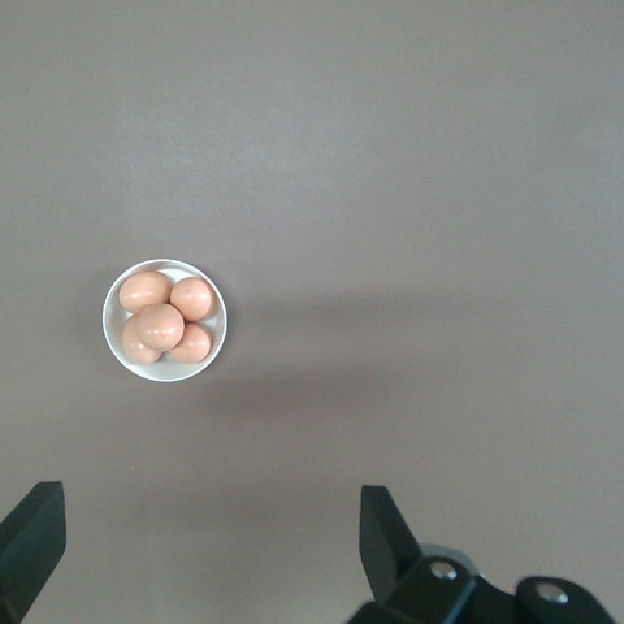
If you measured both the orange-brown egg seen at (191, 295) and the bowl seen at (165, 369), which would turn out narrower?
orange-brown egg
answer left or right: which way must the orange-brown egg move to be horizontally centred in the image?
right
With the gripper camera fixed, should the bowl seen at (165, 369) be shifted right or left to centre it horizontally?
right
